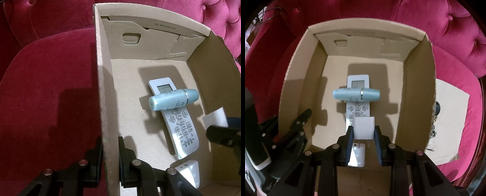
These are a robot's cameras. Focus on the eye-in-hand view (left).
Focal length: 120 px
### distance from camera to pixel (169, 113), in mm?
Roughly 161 millimeters from the viewpoint.

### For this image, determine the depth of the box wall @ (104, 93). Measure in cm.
Approximately 6.6 centimeters.

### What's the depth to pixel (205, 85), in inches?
It's 7.7 inches away.

